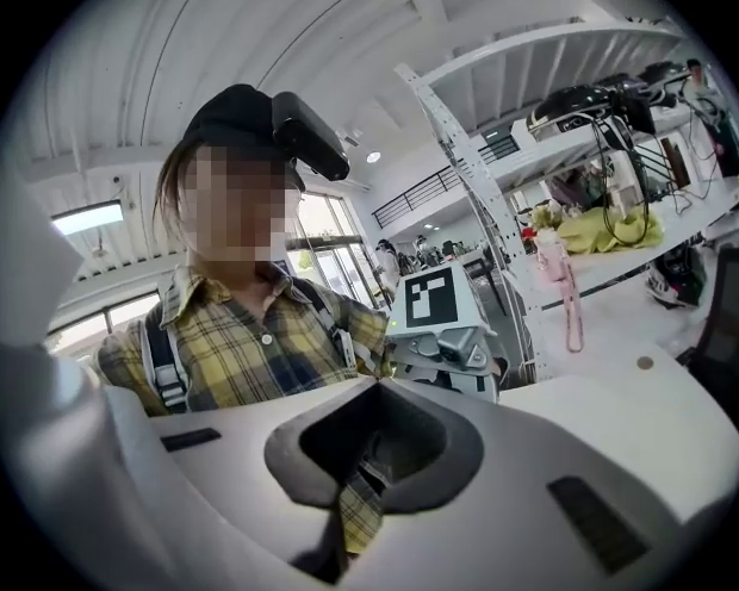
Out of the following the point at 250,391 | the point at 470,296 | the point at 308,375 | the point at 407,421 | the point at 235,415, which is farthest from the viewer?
the point at 308,375

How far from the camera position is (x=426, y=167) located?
394.6cm

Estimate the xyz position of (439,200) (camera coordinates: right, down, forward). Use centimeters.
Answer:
(177.5, -243.7, 408.3)

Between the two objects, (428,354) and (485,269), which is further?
(485,269)

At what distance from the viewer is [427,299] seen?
156mm

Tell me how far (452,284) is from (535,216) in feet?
3.295

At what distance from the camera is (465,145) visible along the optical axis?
1.325 feet

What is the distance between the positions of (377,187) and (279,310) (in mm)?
5587

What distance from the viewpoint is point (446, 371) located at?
145mm

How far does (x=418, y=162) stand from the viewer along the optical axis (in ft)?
13.082

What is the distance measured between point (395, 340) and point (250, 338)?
17.6 centimetres

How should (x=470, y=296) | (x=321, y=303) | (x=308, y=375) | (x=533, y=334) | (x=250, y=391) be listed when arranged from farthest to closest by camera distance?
(x=533, y=334) > (x=321, y=303) > (x=308, y=375) > (x=250, y=391) > (x=470, y=296)

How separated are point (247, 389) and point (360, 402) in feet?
0.548

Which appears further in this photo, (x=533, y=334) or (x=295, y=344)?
(x=533, y=334)

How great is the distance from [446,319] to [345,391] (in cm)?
9.7

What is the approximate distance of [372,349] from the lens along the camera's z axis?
0.358m

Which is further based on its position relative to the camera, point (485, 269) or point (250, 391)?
point (485, 269)

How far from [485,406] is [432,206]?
5.031 m

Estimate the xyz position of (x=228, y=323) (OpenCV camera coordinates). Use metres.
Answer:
(-0.176, 0.035, 0.192)

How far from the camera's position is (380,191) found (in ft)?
15.747

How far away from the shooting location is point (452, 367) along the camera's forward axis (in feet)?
0.462

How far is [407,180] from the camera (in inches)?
170.19

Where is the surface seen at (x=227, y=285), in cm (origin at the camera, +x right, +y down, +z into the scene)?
(-19.5, -1.3, 21.1)
